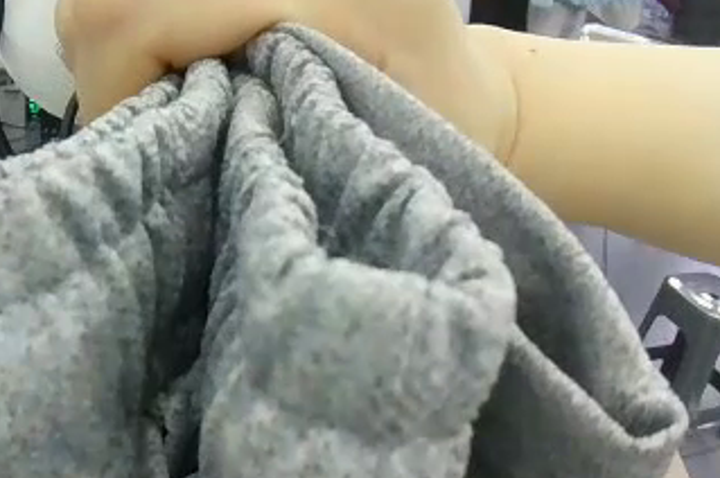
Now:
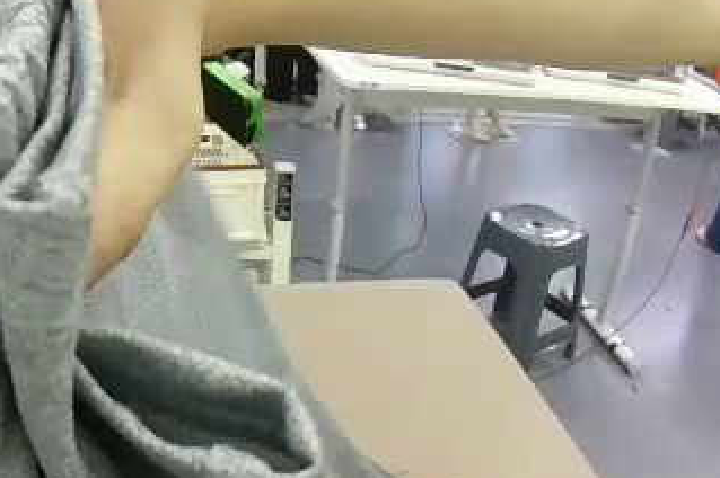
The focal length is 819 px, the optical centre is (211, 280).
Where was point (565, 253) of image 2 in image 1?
out of view
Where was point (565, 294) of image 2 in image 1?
out of view
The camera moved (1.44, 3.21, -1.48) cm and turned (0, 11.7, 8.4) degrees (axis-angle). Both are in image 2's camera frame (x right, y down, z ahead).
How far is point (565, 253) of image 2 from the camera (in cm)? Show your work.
In image 1: out of view, so can't triangulate
Depth by eye ≈ 211.7 cm
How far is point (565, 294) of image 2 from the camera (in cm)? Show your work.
In image 1: out of view, so can't triangulate
Depth by eye ≈ 231.7 cm
